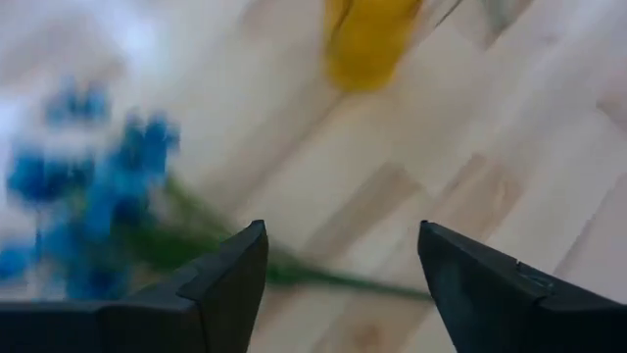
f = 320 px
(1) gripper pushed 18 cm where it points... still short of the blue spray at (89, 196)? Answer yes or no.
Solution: No.
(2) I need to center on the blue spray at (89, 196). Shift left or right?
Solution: Left.
